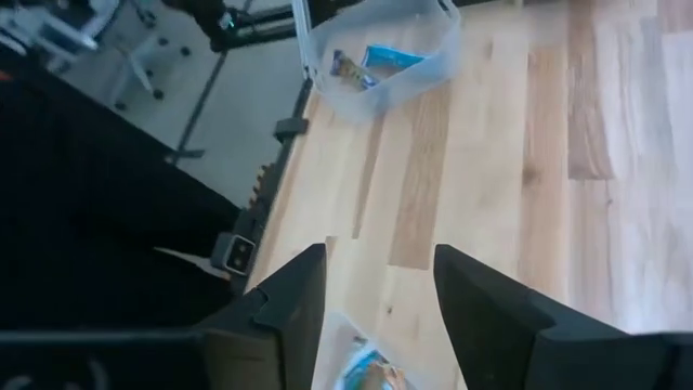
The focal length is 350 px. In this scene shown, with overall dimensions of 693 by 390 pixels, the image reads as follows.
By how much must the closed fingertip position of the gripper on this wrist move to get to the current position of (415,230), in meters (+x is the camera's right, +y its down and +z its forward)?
(0.068, 0.019, 0.299)

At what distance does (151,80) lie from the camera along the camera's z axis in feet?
8.708

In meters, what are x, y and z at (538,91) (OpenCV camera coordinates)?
(0.230, -0.127, 0.420)

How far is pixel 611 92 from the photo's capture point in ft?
1.261

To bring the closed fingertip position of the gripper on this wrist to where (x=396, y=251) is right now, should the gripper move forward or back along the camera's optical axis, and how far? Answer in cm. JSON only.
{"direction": "forward", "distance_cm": 29.6}

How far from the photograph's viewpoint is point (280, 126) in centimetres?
56.1

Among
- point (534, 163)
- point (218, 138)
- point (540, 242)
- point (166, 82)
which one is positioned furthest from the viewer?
point (166, 82)

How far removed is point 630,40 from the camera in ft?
1.315

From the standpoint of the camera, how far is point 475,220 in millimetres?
385

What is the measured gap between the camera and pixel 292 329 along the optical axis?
0.067 meters

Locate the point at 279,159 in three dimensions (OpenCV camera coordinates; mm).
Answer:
(-105, -58, 544)

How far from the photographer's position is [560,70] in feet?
1.378

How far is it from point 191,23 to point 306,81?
2.820 m

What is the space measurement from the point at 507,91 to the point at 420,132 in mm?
116

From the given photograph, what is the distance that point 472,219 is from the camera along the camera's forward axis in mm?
387

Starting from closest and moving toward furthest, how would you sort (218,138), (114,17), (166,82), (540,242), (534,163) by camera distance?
(540,242), (534,163), (218,138), (114,17), (166,82)

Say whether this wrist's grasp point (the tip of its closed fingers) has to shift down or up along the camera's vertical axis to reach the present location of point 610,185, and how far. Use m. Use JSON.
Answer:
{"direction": "up", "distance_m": 0.030}

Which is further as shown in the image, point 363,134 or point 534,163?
point 363,134

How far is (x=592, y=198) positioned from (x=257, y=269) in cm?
39.8

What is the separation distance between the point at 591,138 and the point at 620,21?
0.167m

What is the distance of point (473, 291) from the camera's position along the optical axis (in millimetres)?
79

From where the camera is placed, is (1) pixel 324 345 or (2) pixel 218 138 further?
(2) pixel 218 138

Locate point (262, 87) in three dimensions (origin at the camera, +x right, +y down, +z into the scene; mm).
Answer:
(-501, -649, 2066)

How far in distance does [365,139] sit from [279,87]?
5.415 feet

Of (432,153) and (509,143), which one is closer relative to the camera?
(509,143)

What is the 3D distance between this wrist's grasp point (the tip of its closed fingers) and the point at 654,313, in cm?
31.7

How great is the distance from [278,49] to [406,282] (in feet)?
6.911
